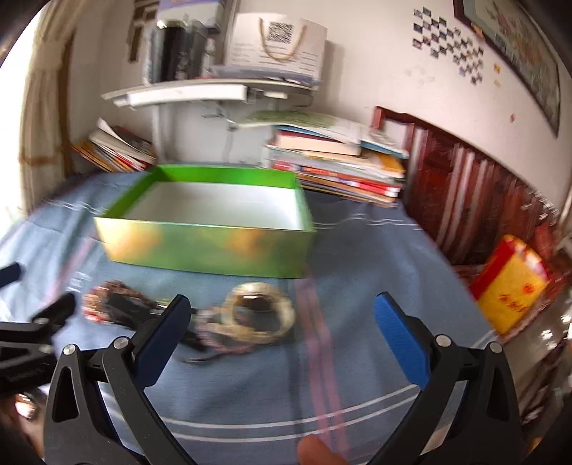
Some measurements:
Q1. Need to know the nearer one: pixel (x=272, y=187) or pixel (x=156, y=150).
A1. I'd say pixel (x=272, y=187).

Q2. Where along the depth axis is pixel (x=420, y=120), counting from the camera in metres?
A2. Its depth is about 0.598 m.

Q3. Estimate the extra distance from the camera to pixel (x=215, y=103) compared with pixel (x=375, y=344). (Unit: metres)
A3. Around 0.372 m deeper.

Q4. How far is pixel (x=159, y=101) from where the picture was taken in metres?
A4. 0.322 m.

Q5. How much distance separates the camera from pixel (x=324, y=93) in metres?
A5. Pixel (x=324, y=93) sits about 0.579 m away.

